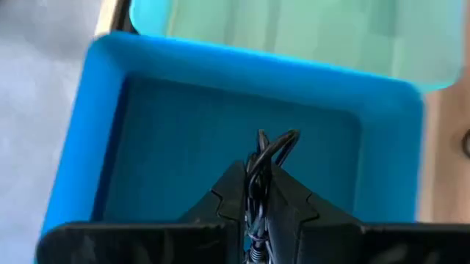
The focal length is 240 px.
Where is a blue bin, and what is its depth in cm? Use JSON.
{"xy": [178, 97], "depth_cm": 23.1}
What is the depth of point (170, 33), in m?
0.237
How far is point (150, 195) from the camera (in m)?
0.221
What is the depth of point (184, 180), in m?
0.224
